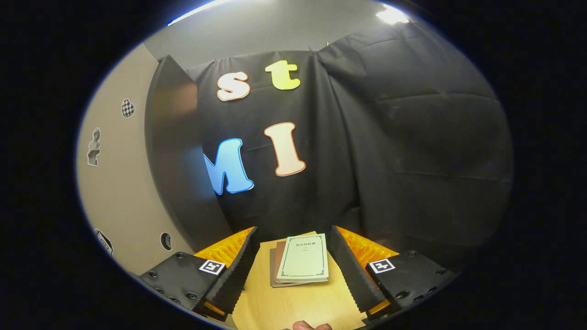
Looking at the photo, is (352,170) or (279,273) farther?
(352,170)

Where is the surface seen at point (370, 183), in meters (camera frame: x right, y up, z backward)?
(0.388, -0.084, -0.671)

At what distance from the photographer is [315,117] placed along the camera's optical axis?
30.90 inches

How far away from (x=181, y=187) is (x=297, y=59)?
1102 mm

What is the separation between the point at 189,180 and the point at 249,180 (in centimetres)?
38.6

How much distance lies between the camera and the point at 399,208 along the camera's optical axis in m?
0.557

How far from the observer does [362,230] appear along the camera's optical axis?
0.745 meters

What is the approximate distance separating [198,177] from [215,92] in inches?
22.65

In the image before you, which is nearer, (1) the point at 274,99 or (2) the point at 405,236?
(2) the point at 405,236

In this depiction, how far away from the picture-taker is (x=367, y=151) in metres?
0.654

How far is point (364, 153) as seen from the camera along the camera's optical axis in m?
0.663

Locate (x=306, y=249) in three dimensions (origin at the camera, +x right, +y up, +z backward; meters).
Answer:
(0.046, -0.350, -0.479)

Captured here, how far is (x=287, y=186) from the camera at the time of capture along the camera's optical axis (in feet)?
2.595

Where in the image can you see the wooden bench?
[298,311]

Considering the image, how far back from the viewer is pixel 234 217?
742 mm

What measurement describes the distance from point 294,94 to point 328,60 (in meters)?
0.392

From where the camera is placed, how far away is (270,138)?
0.761 m
